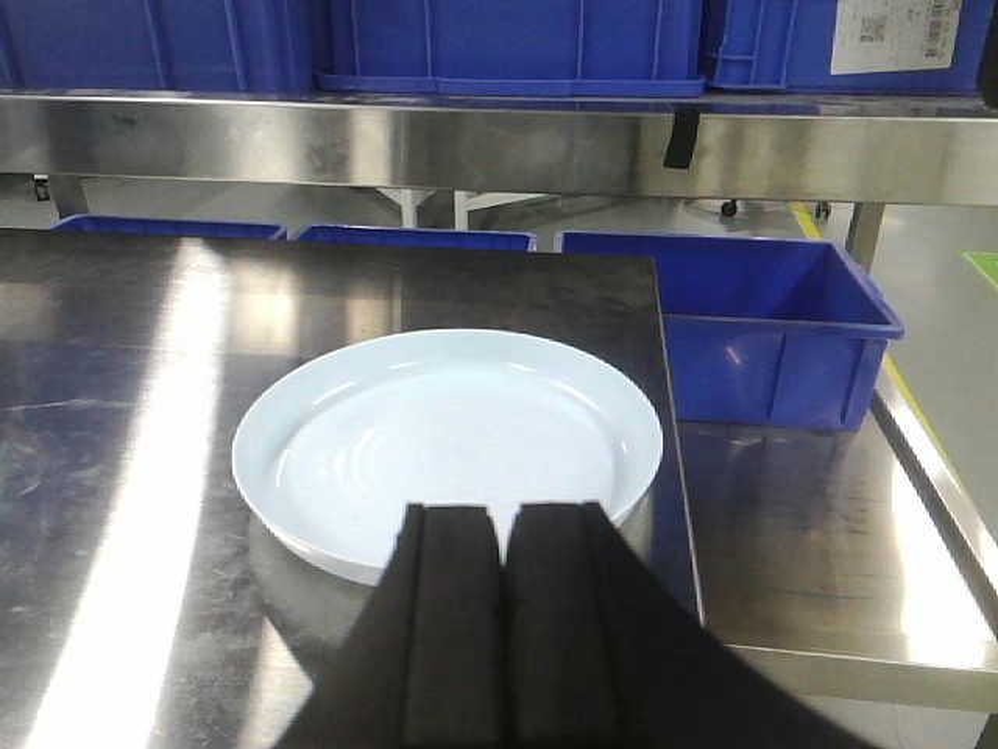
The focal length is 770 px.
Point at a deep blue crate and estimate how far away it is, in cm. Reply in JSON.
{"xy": [549, 47], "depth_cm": 69.5}
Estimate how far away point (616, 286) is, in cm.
52.0
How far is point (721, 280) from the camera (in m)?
1.023
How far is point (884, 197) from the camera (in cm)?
53.1
